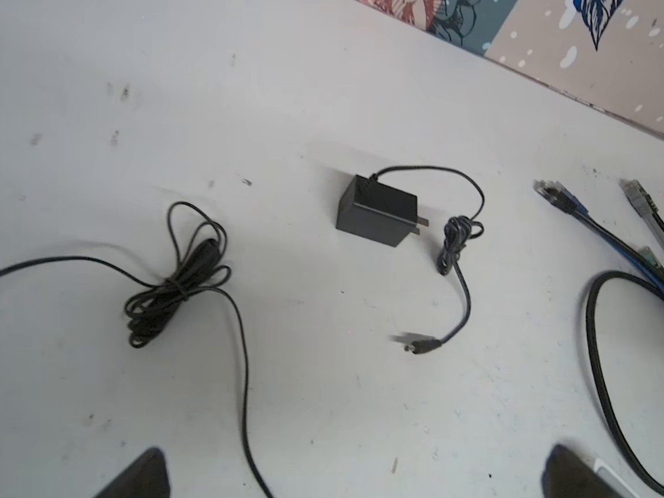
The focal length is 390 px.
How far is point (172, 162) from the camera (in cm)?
25.7
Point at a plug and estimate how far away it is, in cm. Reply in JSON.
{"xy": [377, 211], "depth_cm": 26.3}
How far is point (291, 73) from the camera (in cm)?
33.7
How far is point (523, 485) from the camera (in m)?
0.25
